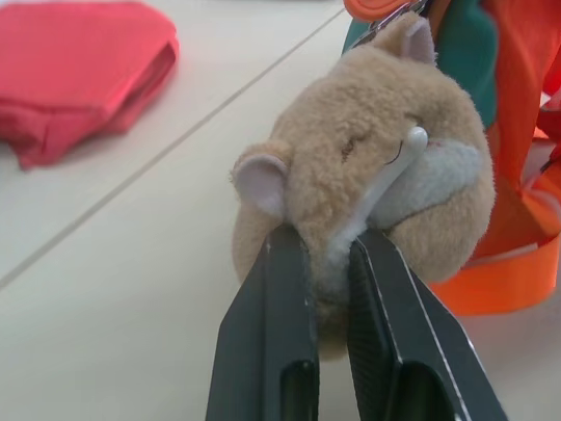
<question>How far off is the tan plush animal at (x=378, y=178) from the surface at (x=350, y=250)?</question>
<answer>~0.016 metres</answer>
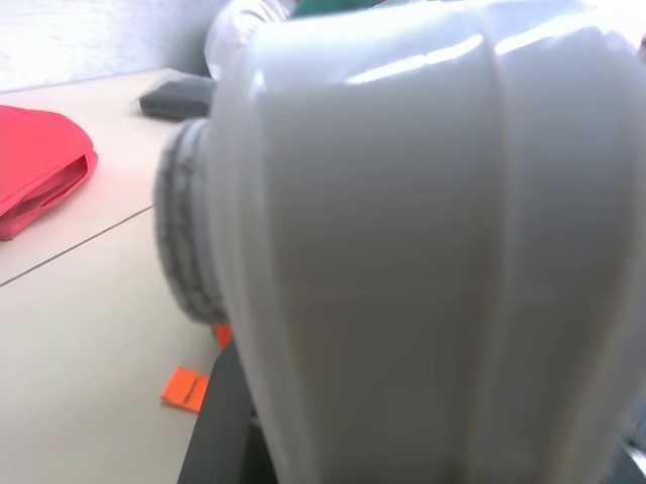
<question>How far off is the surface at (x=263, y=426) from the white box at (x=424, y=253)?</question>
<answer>~0.031 metres</answer>
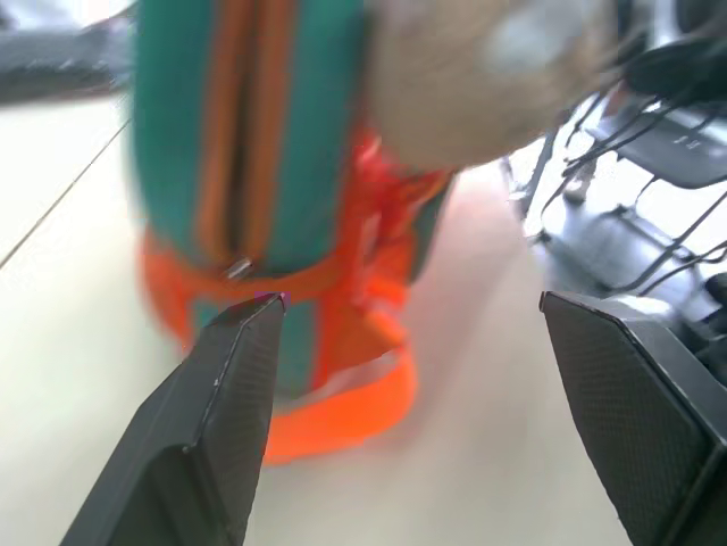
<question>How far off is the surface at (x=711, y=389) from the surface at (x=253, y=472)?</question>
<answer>~0.072 metres</answer>
